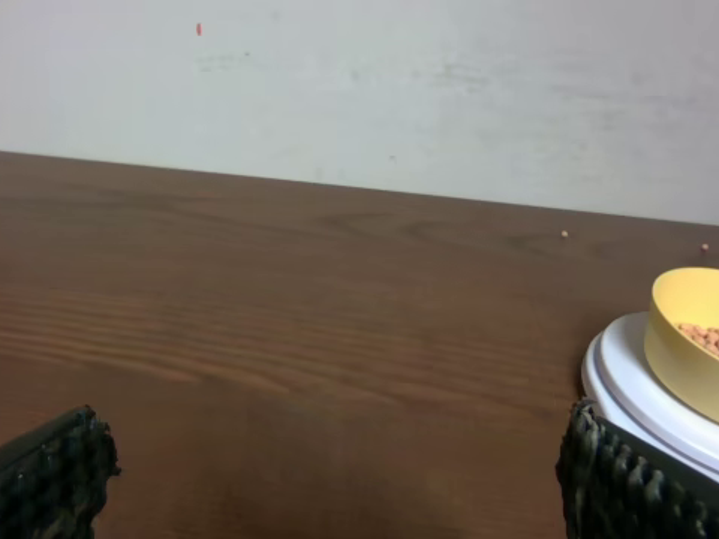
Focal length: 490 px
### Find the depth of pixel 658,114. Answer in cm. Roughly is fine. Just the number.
56

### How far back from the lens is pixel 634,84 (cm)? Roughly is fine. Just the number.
54

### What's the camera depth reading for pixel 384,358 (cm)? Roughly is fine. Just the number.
35

